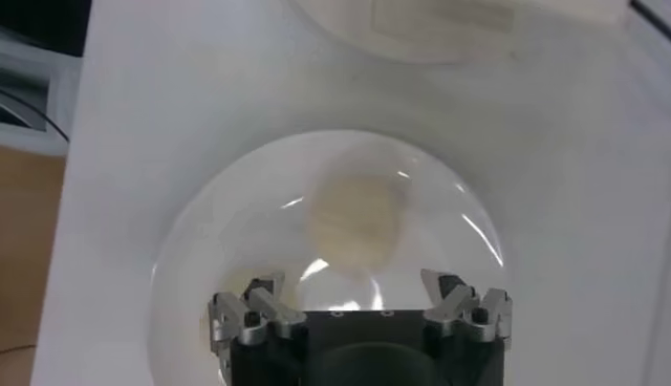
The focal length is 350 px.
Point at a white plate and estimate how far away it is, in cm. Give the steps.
Pixel: (236, 237)
Endpoints: (152, 294), (467, 188)
Size in pixels = sqrt((467 - 152)**2 + (294 - 188)**2) = 332 px
Physical size ~ 29.3 cm
Depth = focal length * physical size / size in pixels = 350 * 29.3 / 332 = 30.9 cm
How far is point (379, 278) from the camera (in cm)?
31.6
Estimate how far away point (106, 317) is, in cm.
28.2
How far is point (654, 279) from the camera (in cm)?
37.1
